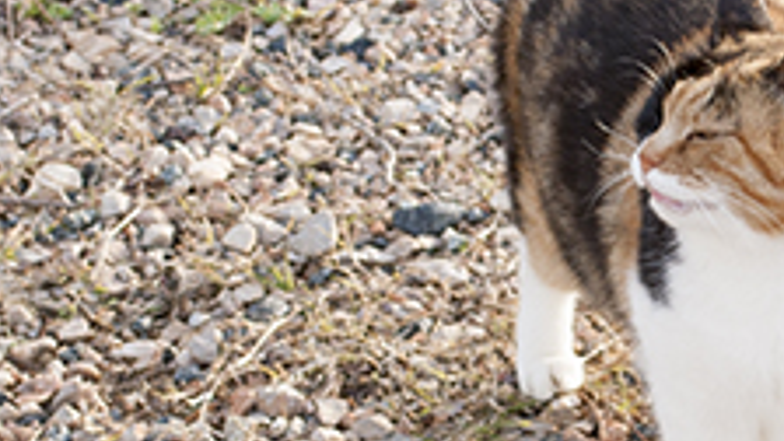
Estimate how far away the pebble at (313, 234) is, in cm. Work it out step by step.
Edges: (289, 238), (338, 238)
Real size ≈ 13.5 cm
Apparent size = 338 - 289 = 49 px
Focal length ≈ 1750 px
Distance = focal length × real size / apparent size = 1750 × 13.5 / 49 = 482.1 cm
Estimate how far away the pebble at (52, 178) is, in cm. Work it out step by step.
Edges: (30, 182), (82, 182)
Real size ≈ 14.6 cm
Apparent size = 82 - 30 = 52 px
Distance = focal length × real size / apparent size = 1750 × 14.6 / 52 = 491.3 cm
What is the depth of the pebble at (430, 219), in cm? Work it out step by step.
Edges: (391, 219), (462, 218)
Real size ≈ 20.0 cm
Apparent size = √((462 - 391)² + (219 - 218)²) = 71 px
Distance = focal length × real size / apparent size = 1750 × 20.0 / 71 = 493.0 cm
